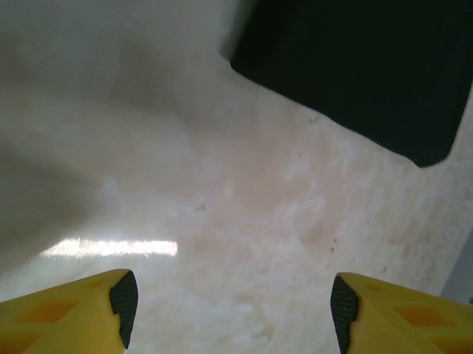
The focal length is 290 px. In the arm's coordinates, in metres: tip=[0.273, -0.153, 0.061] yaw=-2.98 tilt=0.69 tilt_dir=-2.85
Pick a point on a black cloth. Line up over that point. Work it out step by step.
Black cloth: pixel (383, 66)
Where the gripper would land: (165, 225)
Error right in the picture ~ 0.150 m
Error up in the picture ~ 0.067 m
Picture right, in the arm's axes = (cos(yaw), sin(yaw)) = (cos(-2.98), sin(-2.98)) = (-0.987, -0.161)
Picture up, in the arm's axes = (-sin(yaw), cos(yaw)) = (0.161, -0.987)
Move = error right * picture right + error up * picture up = 0.150 * (-0.987, -0.161) + 0.067 * (0.161, -0.987) = (-0.137, -0.090) m
Goal = tip + move = (0.273, -0.153) + (-0.137, -0.090) = (0.136, -0.243) m
Length of the move = sqrt((-0.137)**2 + (-0.090)**2) = 0.164 m
Lined up before the move (within 0.02 m)? 0.164 >= 0.02, so no
